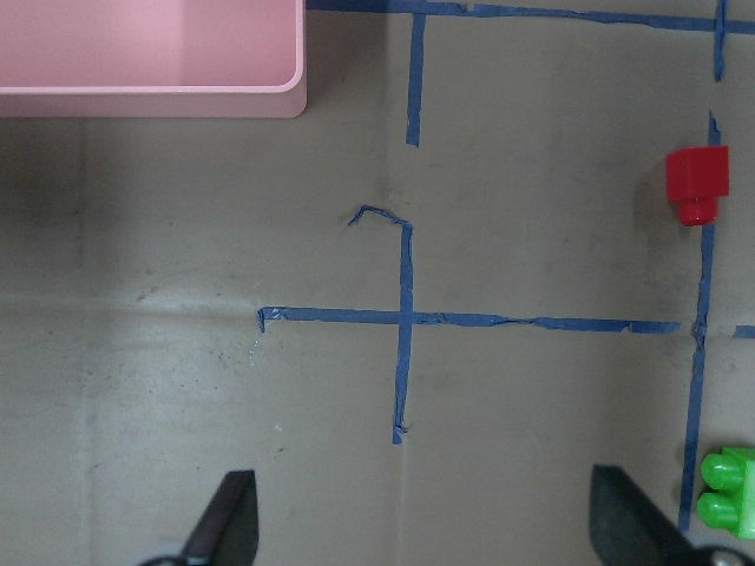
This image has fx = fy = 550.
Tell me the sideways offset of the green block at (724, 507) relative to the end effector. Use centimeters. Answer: About 25.5 centimeters to the right, I think.
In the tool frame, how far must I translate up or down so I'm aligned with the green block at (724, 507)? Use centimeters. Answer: The gripper should go 14.5 centimeters down.
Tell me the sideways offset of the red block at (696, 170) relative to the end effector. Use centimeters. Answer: About 21.9 centimeters to the right, I think.
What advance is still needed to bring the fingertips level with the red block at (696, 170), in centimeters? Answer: About 25.6 centimeters.
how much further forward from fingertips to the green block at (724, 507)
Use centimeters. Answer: Something like 25.0 centimeters.
